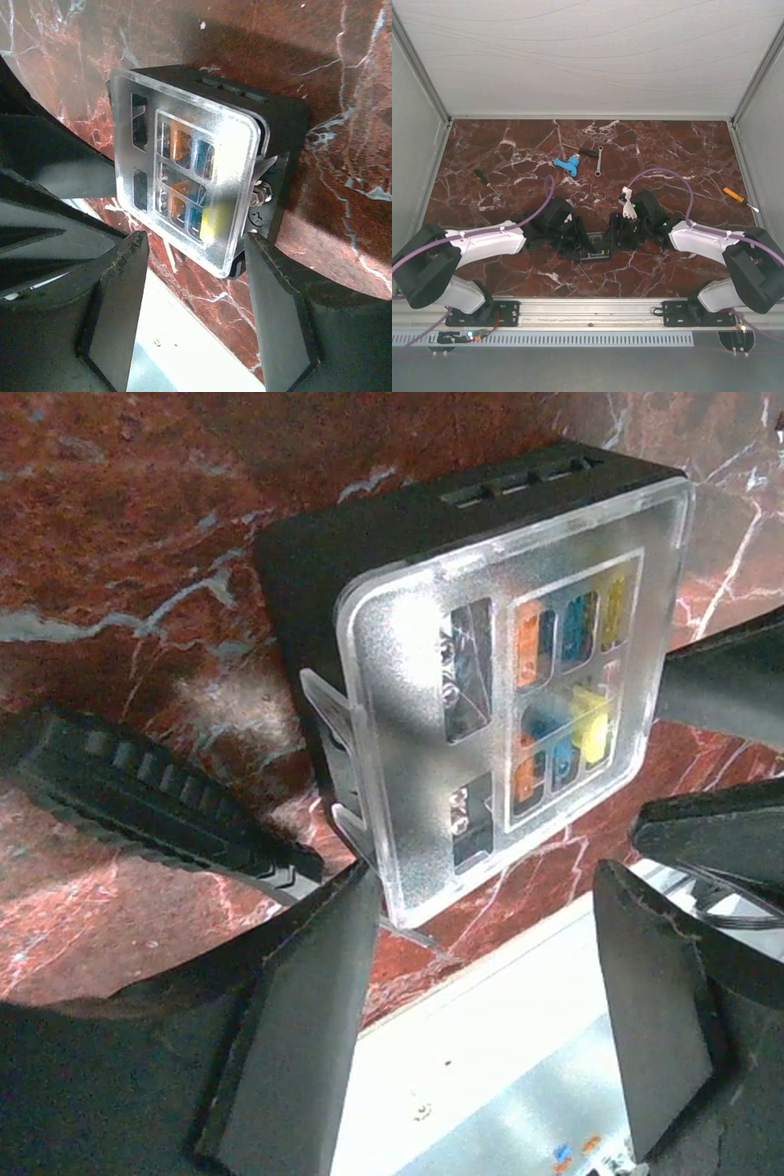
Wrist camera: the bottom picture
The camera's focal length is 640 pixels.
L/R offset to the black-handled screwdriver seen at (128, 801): 6 cm to the left
